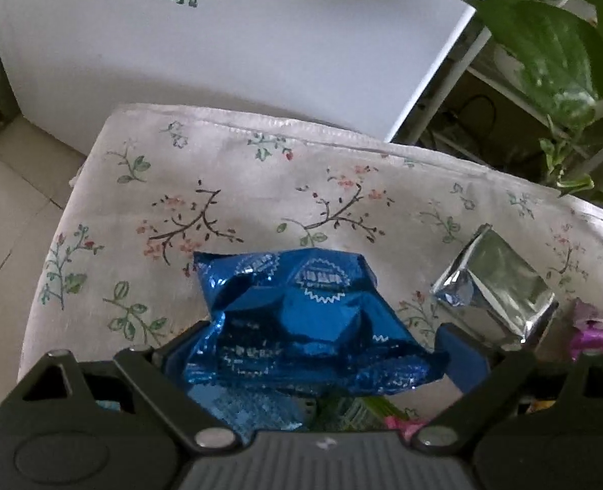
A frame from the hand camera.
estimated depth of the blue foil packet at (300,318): 0.124 metres
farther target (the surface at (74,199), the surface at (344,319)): the surface at (74,199)
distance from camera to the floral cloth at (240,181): 0.215 metres
